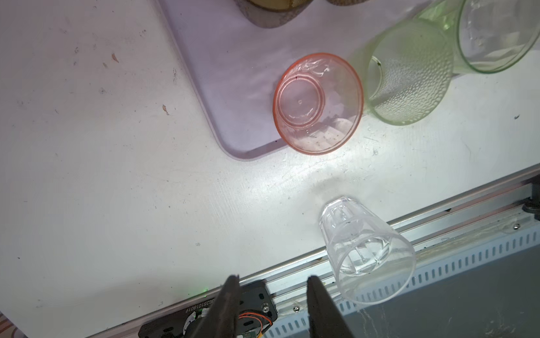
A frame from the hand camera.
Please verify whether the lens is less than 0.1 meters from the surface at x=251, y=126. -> Nope
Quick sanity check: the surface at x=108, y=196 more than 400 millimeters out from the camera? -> Nope
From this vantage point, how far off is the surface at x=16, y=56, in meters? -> 0.214 meters
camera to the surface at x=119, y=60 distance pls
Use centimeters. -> 22.1 centimeters
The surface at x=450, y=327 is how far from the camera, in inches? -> 15.0 inches
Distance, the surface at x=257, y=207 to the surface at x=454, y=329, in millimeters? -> 418 millimeters
